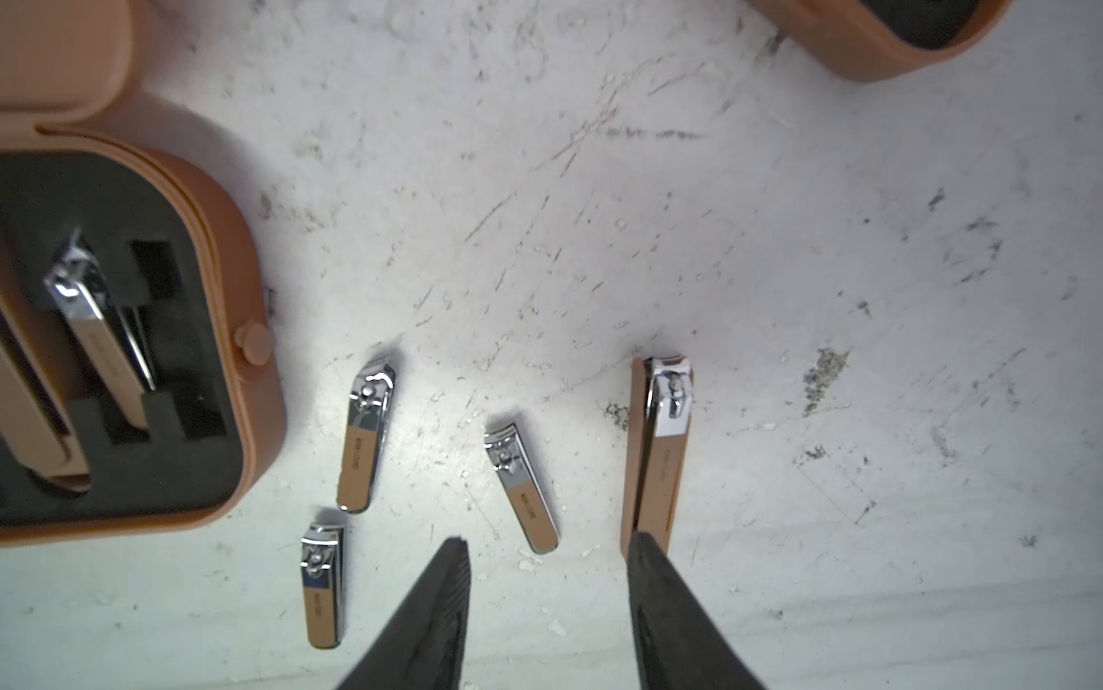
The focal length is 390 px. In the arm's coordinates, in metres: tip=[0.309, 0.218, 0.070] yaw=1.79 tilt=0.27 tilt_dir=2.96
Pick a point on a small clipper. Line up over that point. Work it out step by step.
Small clipper: pixel (503, 444)
Spot straight below the gripper: (532, 450)
Gap right in the picture ≈ -0.011 m
Gap up in the picture ≈ 0.006 m
Picture right, in the arm's axes = (cos(yaw), sin(yaw)) = (cos(1.79), sin(1.79)) = (-0.217, 0.976)
Picture up, in the arm's axes = (-sin(yaw), cos(yaw)) = (-0.976, -0.217)
Move = gap right × picture right + gap up × picture up = -0.011 × (-0.217, 0.976) + 0.006 × (-0.976, -0.217) = (-0.003, -0.012) m
Goal = tip + move = (0.309, 0.218) + (-0.003, -0.012) = (0.306, 0.206) m
Distance to move = √((-0.003)² + (-0.012)²) = 0.012 m
Lined up before moving (within 0.02 m)? 0.012 < 0.02, so yes
